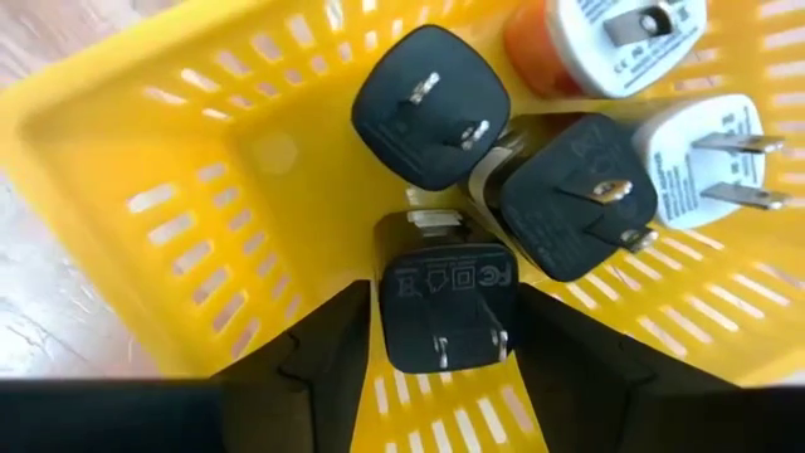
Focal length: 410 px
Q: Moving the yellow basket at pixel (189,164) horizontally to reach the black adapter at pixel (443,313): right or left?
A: right
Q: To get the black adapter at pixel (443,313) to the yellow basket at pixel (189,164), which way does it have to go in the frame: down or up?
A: up
